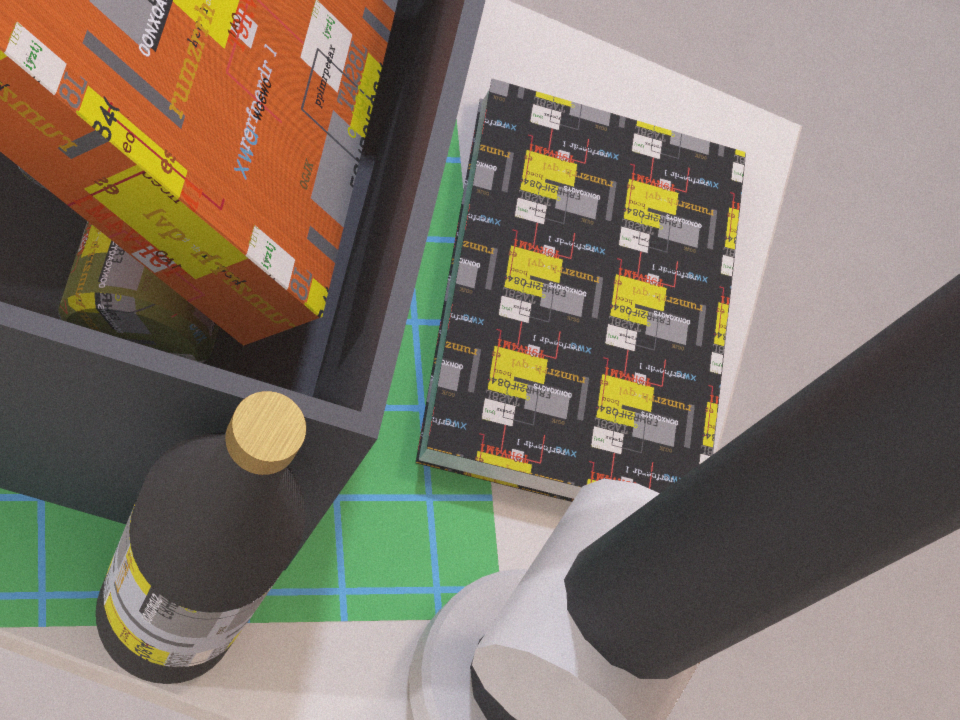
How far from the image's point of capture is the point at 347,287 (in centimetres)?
113.2

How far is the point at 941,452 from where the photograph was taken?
640 mm

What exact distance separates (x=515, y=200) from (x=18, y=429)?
351mm

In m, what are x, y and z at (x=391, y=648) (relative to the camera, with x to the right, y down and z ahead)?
(-0.049, 0.159, 1.097)

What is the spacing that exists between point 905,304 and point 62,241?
4.445 feet

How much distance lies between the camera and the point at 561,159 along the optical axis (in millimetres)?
1213

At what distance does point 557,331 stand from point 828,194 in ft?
3.935

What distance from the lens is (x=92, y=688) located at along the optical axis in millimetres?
1856

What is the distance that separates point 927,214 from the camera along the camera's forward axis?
2329 millimetres

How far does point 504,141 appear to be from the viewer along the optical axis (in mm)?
1206

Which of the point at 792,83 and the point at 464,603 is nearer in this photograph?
the point at 464,603

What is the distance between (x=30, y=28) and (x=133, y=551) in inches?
9.50

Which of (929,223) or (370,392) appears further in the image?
(929,223)

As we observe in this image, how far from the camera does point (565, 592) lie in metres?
0.928

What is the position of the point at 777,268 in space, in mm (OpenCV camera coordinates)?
(336, -103, 2242)

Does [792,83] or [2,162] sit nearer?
[2,162]

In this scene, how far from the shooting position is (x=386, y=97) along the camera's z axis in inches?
48.11

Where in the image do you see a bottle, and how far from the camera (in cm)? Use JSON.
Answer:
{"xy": [204, 544], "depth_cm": 86.8}
